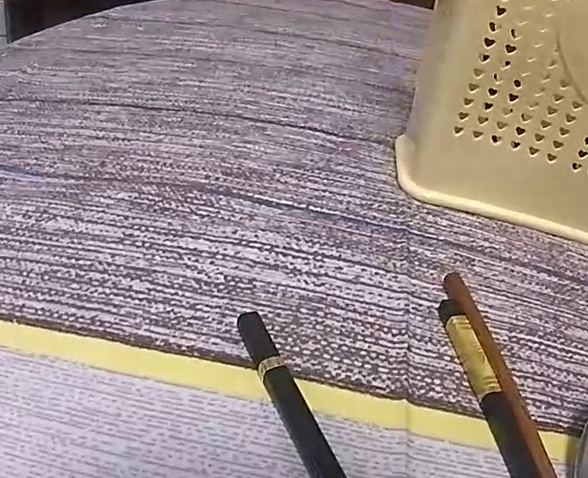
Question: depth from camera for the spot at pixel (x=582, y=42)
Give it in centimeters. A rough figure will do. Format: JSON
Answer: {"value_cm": 19}

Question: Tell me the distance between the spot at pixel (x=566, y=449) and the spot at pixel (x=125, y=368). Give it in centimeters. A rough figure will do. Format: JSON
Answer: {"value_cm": 14}

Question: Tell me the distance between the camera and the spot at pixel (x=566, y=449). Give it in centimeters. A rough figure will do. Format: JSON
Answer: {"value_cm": 15}

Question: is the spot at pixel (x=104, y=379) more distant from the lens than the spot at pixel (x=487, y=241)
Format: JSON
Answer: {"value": false}

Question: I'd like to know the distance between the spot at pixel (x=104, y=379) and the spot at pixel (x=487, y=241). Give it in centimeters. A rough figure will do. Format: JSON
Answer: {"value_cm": 17}

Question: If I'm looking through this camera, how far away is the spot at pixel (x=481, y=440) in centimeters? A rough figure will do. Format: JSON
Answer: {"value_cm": 15}

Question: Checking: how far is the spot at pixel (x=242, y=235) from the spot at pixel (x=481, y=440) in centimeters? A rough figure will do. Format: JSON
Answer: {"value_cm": 11}

